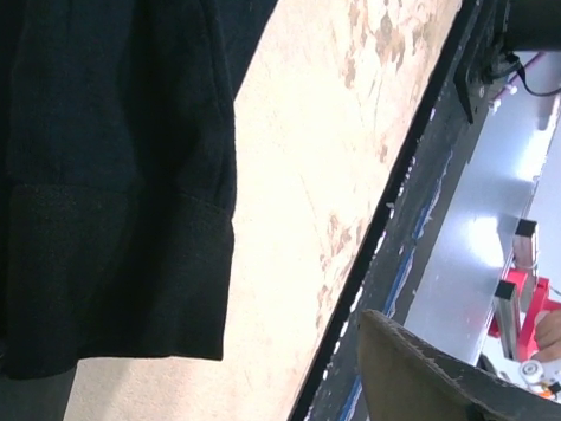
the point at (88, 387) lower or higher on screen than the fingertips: lower
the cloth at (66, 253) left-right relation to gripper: left
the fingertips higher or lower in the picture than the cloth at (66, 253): lower
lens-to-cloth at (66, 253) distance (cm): 11.5
